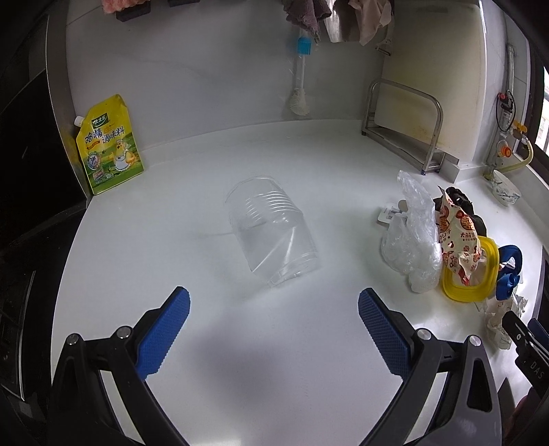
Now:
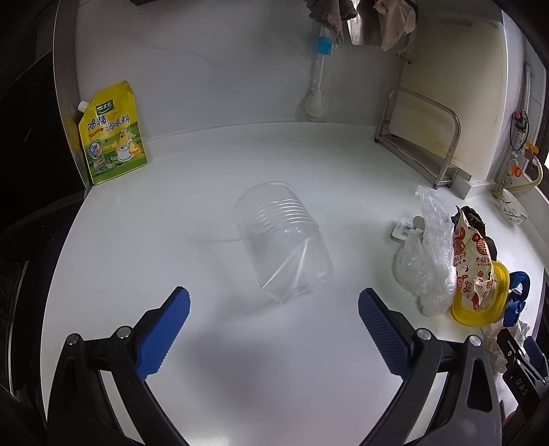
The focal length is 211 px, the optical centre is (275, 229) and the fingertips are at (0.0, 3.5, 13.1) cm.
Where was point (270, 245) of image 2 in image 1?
[260, 235]
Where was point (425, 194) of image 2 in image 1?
[405, 177]
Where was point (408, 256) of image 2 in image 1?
[392, 237]
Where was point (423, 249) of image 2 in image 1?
[406, 228]
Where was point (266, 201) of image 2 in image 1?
[253, 194]
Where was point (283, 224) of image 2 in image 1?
[271, 215]
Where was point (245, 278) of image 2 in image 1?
[238, 266]
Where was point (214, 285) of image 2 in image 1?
[210, 277]
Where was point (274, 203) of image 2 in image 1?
[260, 195]
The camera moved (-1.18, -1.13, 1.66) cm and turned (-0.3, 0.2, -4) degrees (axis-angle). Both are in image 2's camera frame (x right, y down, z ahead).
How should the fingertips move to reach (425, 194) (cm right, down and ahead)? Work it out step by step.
In image 1: (405, 177)
Lens distortion: too large to triangulate
Depth: about 18.1 cm
Right of the camera: about 16.1 cm
Down from the camera: about -3.8 cm
Offset = (right, down, depth) - fingertips = (16.1, -3.8, 18.1) - (0.0, 3.5, 13.1) = (16.1, -7.3, 5.0) cm
Is that point where the fingertips would close? no
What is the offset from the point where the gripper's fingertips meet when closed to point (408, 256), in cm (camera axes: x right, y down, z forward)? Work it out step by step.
In image 1: (392, 237)
Lens distortion: too large to triangulate
Depth: about 17.3 cm
Right of the camera: about 12.9 cm
Down from the camera: about 2.6 cm
Offset = (right, down, depth) - fingertips = (12.9, 2.6, 17.3) - (0.0, 3.5, 13.1) = (12.9, -0.9, 4.2) cm
Is that point where the fingertips would close? no
